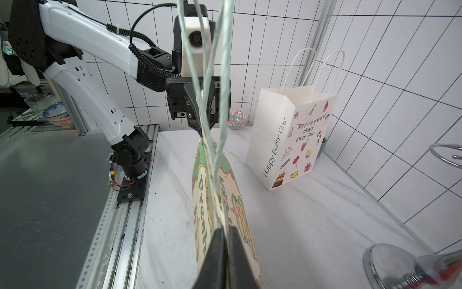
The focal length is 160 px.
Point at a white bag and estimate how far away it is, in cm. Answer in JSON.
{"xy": [292, 114], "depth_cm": 37.7}
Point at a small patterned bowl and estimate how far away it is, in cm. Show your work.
Location: (238, 117)
Endpoints: (237, 129), (239, 111)
Apparent size = √((239 − 237)² + (129 − 111)²) = 18 px
Physical size ≈ 8.6 cm
Distance = focal length × physical size ÷ apparent size = 160 × 8.6 ÷ 18 = 76.4 cm
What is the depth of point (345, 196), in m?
0.528
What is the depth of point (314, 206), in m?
0.489
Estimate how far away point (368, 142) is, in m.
0.557
